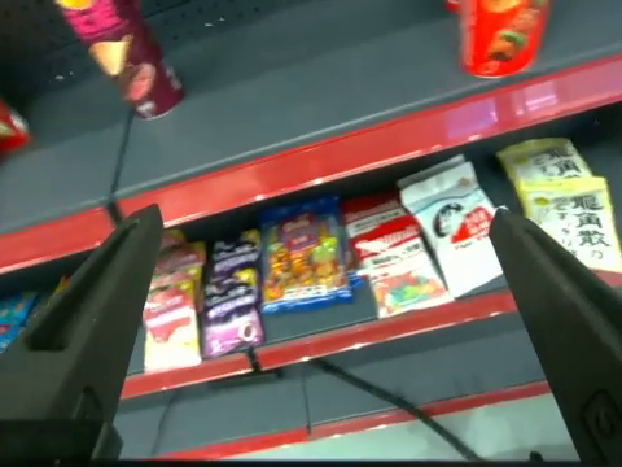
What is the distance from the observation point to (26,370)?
7.2cm

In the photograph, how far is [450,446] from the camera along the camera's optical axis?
1017 millimetres

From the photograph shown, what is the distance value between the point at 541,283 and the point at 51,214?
0.484m

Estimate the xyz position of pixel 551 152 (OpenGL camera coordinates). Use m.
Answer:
(0.455, 0.152, -0.825)

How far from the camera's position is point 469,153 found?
0.864 metres

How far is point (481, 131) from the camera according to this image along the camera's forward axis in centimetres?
40.8

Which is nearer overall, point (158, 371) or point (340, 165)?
point (340, 165)

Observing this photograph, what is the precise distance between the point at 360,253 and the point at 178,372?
0.402m

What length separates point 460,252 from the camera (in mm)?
738

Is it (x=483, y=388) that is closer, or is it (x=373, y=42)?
(x=373, y=42)

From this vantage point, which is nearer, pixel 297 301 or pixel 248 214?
pixel 297 301

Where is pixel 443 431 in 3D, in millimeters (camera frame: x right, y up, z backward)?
(319, -477, -1028)

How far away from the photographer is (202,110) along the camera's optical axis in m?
0.495

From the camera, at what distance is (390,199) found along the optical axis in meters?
0.855

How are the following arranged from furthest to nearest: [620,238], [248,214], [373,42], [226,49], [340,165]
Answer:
[248,214]
[620,238]
[226,49]
[373,42]
[340,165]

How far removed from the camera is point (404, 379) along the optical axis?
1051 mm

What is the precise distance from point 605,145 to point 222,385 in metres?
1.034

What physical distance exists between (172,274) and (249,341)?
233 mm

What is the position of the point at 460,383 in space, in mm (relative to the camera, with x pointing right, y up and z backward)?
(356, -359, -1023)

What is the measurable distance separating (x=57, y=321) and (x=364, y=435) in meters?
1.111

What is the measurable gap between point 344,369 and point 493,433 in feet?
1.239

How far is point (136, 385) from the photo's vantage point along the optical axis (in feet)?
2.611

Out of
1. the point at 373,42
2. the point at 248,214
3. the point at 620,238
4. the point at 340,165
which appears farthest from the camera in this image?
the point at 248,214
